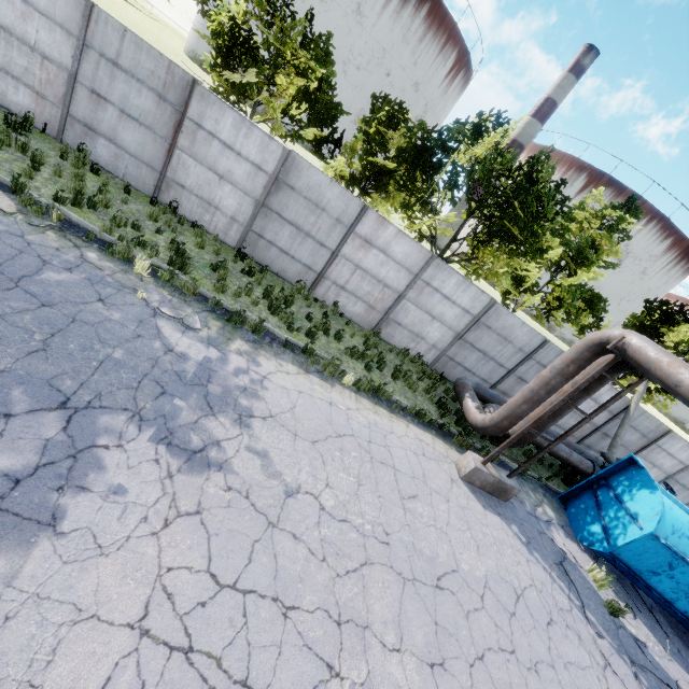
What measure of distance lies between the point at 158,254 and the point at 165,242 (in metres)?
1.05

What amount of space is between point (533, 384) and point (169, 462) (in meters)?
8.45

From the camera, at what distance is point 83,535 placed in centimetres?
382

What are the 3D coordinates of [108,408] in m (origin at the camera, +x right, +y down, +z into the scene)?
(-3.48, 0.94, 5.07)

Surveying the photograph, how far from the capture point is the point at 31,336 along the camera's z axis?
521 centimetres

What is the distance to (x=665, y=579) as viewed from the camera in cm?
930

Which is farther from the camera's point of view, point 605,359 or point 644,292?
point 644,292

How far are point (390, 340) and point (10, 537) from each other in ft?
38.2

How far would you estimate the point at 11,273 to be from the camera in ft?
19.2

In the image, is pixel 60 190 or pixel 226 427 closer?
pixel 226 427

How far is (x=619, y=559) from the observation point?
9.62m

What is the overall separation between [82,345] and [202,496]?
320 cm

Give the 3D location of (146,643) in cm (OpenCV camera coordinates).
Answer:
(-199, 302, 348)

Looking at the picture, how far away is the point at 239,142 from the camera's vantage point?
33.3ft

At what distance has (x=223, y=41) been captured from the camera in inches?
481

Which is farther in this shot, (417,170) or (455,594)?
(417,170)

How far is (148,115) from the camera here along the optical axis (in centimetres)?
999

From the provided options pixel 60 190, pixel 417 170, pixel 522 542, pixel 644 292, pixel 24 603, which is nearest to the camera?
pixel 24 603

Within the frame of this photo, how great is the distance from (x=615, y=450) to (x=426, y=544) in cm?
1265

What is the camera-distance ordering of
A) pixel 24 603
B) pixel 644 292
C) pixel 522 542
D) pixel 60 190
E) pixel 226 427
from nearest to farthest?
pixel 24 603, pixel 226 427, pixel 60 190, pixel 522 542, pixel 644 292

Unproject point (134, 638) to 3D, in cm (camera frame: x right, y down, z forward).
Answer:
(-211, 295, 345)

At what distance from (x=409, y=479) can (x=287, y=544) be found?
3.72m

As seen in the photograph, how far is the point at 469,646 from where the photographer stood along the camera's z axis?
5621mm
